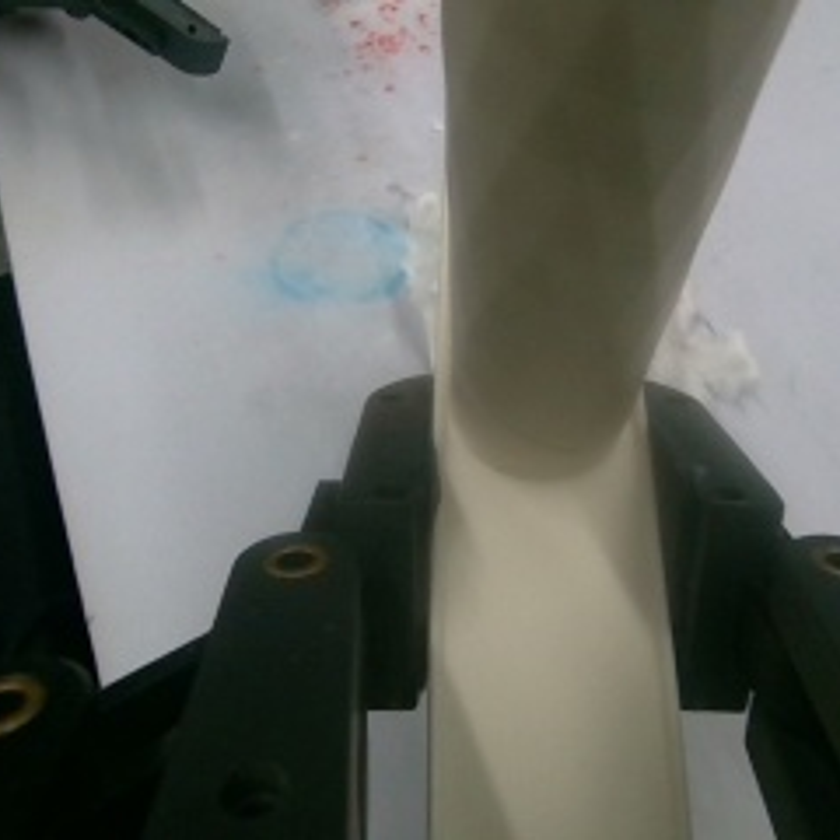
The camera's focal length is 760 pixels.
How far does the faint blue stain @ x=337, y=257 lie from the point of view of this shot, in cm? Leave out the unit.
26.7
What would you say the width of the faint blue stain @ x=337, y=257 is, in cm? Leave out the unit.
4.8
